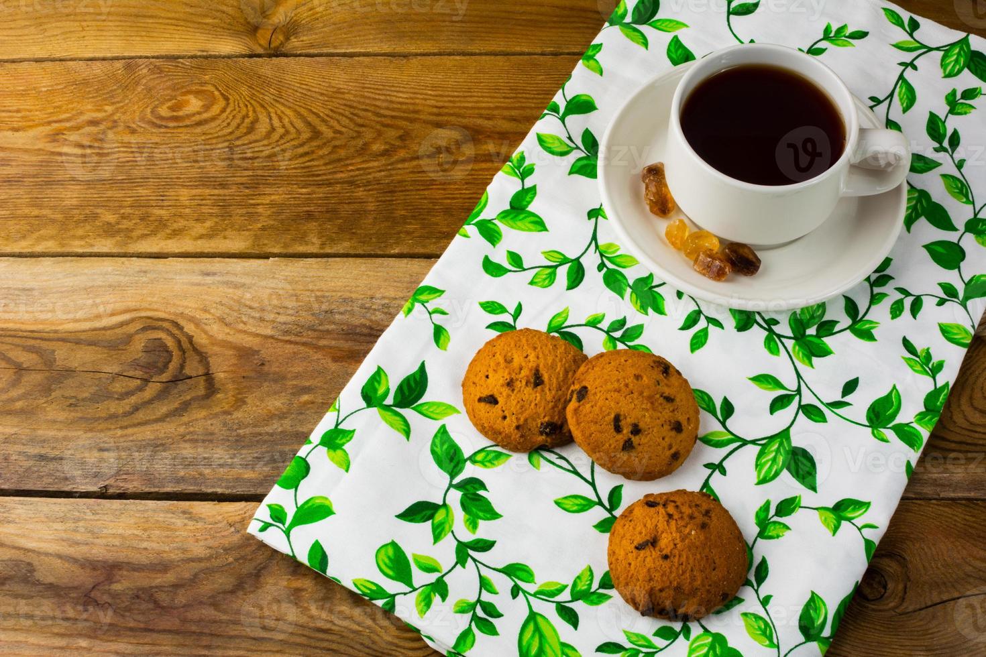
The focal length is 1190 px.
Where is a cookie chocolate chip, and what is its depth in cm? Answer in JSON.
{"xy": [633, 413], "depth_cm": 53.3}
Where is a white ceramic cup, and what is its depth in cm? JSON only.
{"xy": [779, 201], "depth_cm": 52.9}
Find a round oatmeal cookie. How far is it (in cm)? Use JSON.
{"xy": [677, 556], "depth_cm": 51.8}
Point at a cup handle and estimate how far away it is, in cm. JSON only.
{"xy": [878, 163], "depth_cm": 54.6}
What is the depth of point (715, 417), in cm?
57.0
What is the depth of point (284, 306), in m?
0.632
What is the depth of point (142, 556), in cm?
58.8
